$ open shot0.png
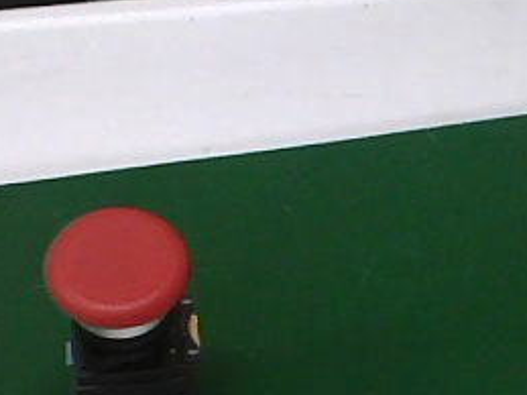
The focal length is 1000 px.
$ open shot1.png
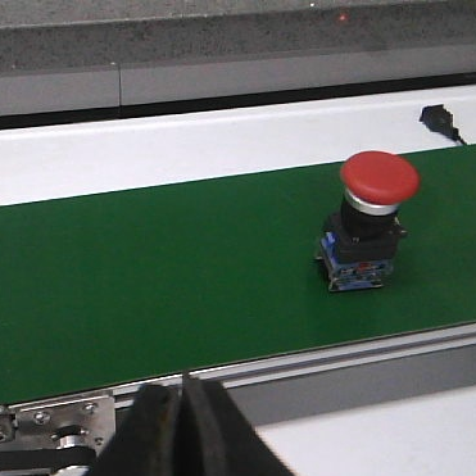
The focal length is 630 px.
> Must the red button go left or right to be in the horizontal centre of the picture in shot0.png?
right
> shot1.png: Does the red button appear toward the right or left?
right
